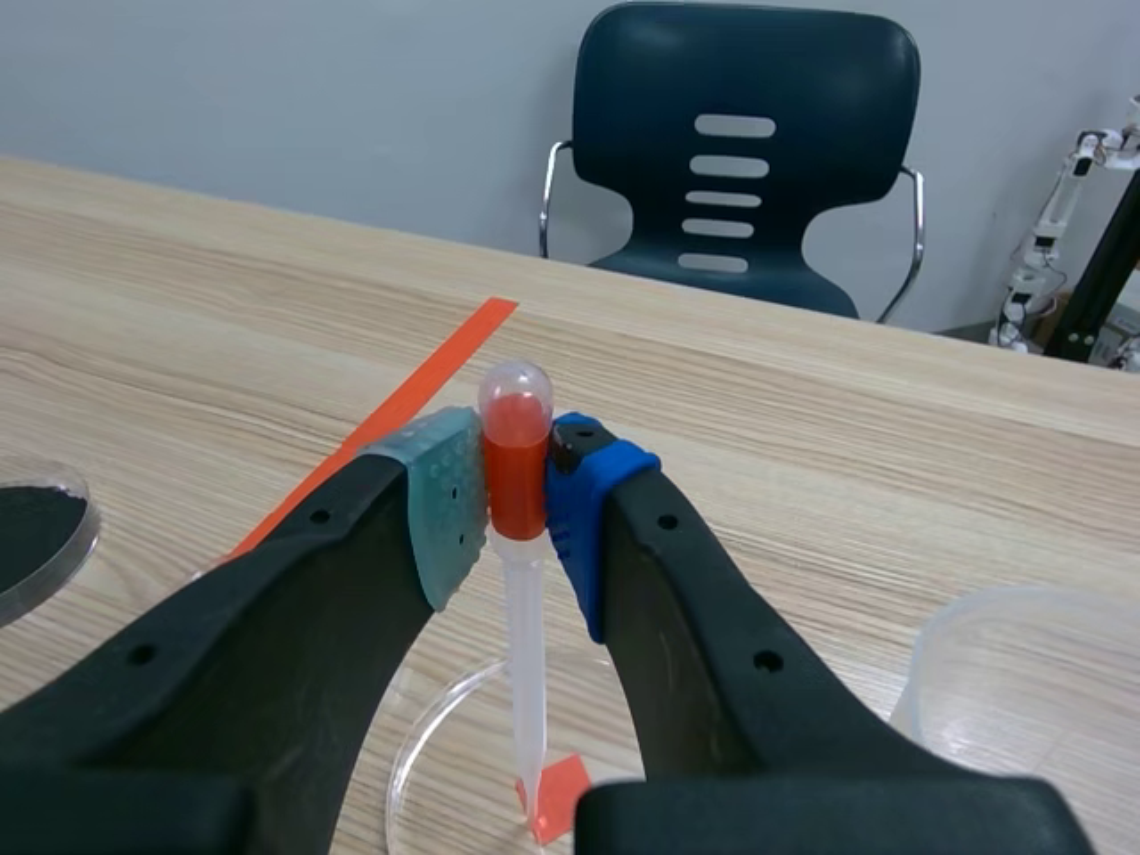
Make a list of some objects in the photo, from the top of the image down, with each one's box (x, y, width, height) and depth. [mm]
dark blue chair: [540, 2, 384, 320]; 966 mm
orange paper strip: [228, 297, 289, 262]; 353 mm
clear petri dish: [385, 650, 258, 205]; 205 mm
small orange paper piece: [515, 753, 75, 93]; 206 mm

